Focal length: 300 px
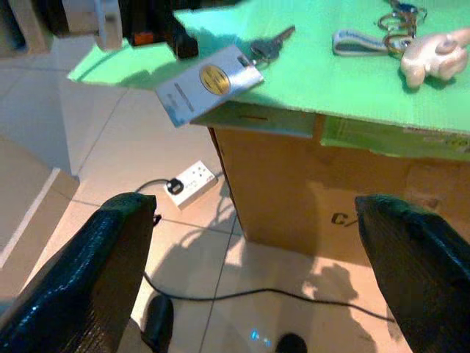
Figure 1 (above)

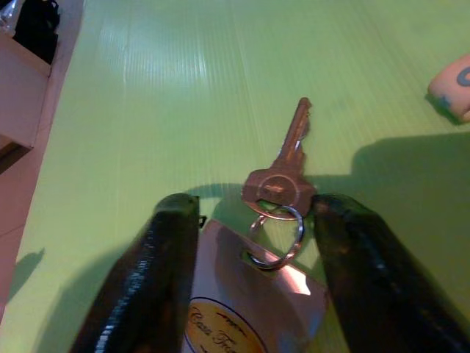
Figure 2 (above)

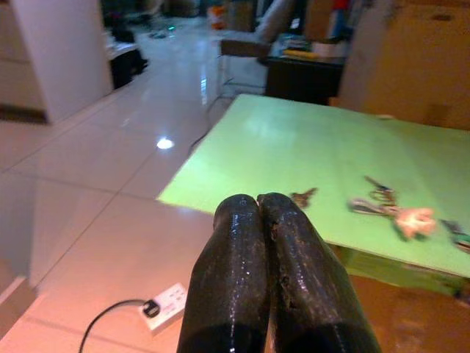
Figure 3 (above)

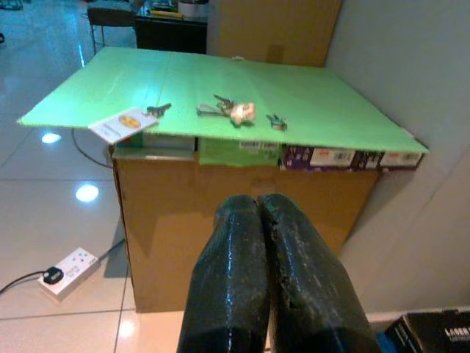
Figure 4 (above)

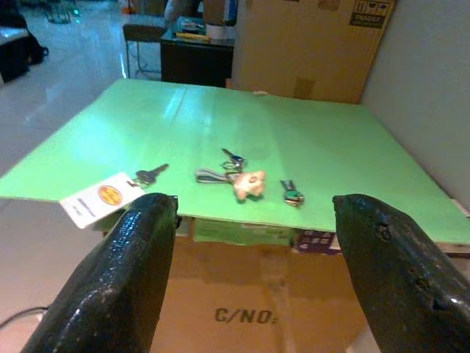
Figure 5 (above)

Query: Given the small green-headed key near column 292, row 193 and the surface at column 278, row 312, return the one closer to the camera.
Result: small green-headed key near column 292, row 193
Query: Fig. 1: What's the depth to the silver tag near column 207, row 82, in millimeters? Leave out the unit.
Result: 248
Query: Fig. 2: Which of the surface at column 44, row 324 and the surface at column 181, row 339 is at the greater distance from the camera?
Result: surface at column 44, row 324
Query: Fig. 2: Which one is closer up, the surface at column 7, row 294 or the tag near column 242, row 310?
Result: tag near column 242, row 310
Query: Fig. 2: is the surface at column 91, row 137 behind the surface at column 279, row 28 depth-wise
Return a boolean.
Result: True
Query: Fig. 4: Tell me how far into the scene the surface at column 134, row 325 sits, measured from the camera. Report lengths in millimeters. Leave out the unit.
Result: 752
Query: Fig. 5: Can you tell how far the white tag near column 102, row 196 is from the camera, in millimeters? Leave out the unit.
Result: 353
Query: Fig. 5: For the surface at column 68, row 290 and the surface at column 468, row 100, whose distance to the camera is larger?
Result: surface at column 468, row 100
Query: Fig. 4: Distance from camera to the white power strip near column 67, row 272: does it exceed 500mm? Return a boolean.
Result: True
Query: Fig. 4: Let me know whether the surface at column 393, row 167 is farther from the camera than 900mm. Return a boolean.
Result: False
